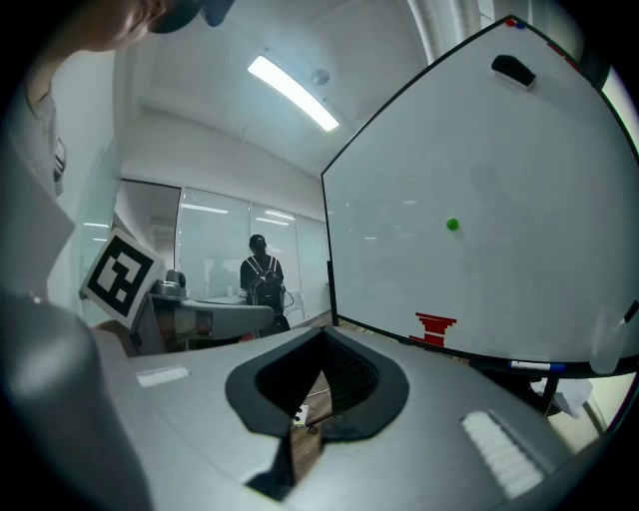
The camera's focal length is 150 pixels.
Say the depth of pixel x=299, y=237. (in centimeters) 309.5 centimeters
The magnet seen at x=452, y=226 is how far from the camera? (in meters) 0.320 meters
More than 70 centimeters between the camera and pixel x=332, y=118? yes
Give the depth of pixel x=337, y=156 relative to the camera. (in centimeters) 73.8 centimeters
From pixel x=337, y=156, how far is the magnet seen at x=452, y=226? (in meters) 0.673 meters
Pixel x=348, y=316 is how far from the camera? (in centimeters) 73.8 centimeters
